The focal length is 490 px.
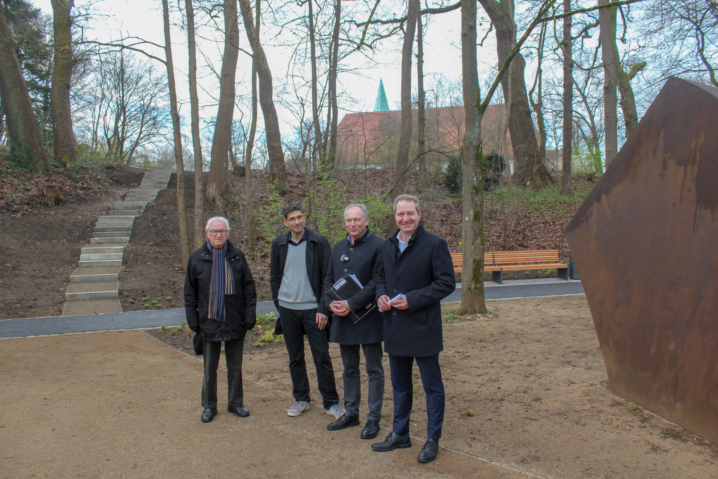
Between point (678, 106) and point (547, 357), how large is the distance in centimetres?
323

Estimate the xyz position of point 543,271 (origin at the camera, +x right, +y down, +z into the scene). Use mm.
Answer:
(5021, 883, 13391)

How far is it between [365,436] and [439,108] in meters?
27.7

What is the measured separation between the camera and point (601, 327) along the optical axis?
3744 mm

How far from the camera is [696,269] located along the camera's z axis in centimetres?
294

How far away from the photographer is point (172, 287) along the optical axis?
412 inches

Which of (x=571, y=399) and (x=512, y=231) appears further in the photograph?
(x=512, y=231)

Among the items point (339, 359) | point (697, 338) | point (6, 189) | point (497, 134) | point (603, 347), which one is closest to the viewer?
point (697, 338)

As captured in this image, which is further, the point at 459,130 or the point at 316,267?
the point at 459,130

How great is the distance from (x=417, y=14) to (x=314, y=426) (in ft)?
31.4

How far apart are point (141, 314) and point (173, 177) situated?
12.0 m

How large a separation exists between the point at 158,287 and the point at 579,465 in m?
9.30

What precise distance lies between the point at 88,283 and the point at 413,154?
507 inches

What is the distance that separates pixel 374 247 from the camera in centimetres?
381

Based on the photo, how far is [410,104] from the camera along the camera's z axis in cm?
1753

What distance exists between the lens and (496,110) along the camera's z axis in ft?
95.1

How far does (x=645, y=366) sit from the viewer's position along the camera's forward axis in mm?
3377

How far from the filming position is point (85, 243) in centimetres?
1268

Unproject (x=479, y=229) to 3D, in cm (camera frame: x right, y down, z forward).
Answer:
(194, -15, 788)

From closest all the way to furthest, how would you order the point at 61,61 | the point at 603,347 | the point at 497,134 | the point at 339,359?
the point at 603,347
the point at 339,359
the point at 61,61
the point at 497,134

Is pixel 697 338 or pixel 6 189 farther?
pixel 6 189

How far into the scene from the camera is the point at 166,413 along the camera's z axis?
13.5 ft

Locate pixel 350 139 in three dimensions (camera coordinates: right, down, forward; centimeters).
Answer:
(-38, -435, 2144)
